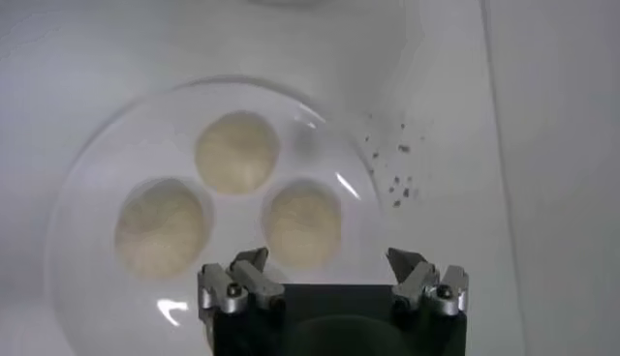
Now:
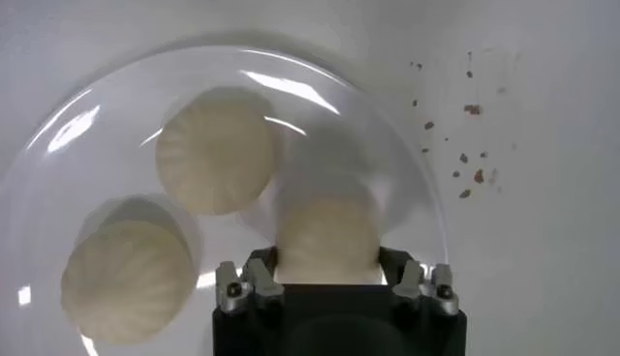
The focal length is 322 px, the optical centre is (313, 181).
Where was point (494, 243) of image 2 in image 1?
[415, 239]
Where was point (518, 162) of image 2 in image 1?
[432, 186]
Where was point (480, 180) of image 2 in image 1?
[407, 195]
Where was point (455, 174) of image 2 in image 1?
[391, 189]
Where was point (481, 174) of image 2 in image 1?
[408, 191]
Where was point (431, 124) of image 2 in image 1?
[377, 154]
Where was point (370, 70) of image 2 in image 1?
[339, 114]
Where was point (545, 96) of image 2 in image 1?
[449, 145]
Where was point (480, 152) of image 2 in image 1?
[408, 176]
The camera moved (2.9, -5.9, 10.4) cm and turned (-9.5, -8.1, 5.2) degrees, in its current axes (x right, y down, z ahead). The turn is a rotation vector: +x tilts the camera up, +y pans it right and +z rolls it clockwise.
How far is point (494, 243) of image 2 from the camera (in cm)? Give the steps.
In image 1: (415, 239)
Lens distortion: small
Without the rotation = (415, 239) rotated by (9.5, 8.1, -5.2) degrees = (469, 175)
Parallax in y = 175 - 243 = -68 px
Pixels from centre = 175 - 181 = -6 px
Depth = (focal length × move down - pixels from centre × move ahead) / parallax = (322 × (-5.9) - (-6) × 10.4) / (-68) = (-1899.8 - (-62.4)) / (-68) = -1837.4 / (-68) = 27.0 cm
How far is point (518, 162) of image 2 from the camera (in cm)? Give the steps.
In image 1: (432, 186)
Lens distortion: small
Without the rotation = (432, 186) rotated by (9.5, 8.1, -5.2) degrees = (487, 117)
Parallax in y = 117 - 162 = -45 px
Pixels from centre = 117 - 181 = -64 px
Depth = (focal length × move down - pixels from centre × move ahead) / parallax = (322 × (-5.9) - (-64) × 10.4) / (-45) = (-1899.8 - (-665.6)) / (-45) = -1234.2 / (-45) = 27.4 cm
